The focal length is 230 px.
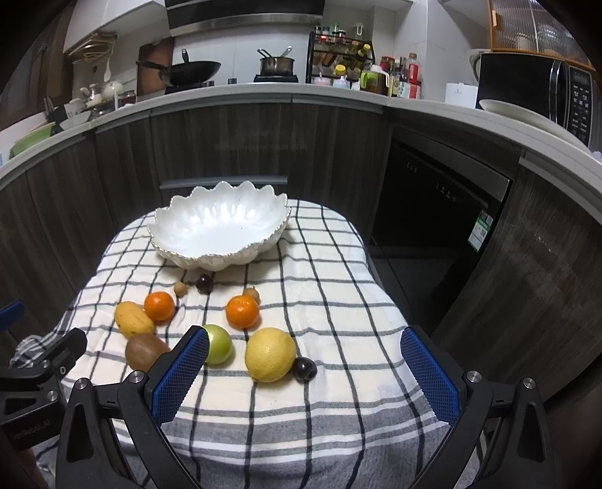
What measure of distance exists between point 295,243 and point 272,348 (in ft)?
0.881

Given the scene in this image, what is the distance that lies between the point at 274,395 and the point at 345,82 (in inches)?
48.48

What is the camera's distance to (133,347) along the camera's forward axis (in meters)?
0.198

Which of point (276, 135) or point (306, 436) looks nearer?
point (306, 436)

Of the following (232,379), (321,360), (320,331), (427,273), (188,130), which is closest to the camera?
(232,379)

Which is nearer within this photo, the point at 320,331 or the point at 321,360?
the point at 321,360

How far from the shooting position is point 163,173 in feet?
2.744

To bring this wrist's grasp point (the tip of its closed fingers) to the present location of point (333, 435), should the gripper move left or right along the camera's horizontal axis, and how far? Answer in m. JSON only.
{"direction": "right", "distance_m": 0.030}

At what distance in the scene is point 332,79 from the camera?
89.7 centimetres

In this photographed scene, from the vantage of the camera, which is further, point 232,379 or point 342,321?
point 342,321

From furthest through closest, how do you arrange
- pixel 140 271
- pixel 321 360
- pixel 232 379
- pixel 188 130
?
pixel 188 130 → pixel 140 271 → pixel 321 360 → pixel 232 379

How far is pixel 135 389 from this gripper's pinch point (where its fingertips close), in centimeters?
9.6

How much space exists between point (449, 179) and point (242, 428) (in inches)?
25.64

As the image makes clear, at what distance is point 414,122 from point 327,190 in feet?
1.554

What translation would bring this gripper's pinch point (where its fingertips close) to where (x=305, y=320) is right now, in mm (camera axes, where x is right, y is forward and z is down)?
(0, 189, 50)

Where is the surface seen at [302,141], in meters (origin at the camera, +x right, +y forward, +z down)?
(-0.008, 0.827, -0.459)

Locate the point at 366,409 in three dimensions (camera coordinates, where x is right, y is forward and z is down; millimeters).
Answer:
(70, 217, 171)

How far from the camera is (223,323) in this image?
30.3 cm

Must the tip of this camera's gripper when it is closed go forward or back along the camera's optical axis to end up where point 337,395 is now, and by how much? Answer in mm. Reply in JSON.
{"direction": "forward", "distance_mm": 102}

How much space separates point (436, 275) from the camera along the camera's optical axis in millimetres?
577

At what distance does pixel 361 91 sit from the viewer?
688 mm

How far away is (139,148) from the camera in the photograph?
2.417ft

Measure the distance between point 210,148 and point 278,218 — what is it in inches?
23.61

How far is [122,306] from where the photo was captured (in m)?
0.255

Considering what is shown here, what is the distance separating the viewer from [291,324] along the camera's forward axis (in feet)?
1.022

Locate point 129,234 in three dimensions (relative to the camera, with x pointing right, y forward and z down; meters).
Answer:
(-0.434, 0.456, -0.061)

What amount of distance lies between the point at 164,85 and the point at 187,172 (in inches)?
32.22
